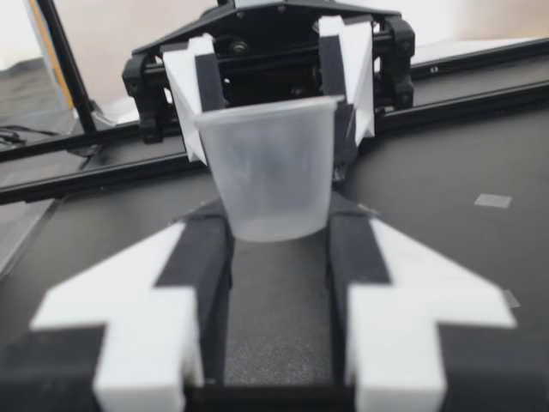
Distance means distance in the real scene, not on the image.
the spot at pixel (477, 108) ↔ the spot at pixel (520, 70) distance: 15 centimetres
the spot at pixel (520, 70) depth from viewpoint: 74 centimetres
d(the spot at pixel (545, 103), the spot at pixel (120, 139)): 61 centimetres
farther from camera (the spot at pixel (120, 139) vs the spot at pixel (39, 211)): The spot at pixel (120, 139)
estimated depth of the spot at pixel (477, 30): 90 centimetres
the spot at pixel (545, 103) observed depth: 64 centimetres
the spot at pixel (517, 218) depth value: 45 centimetres
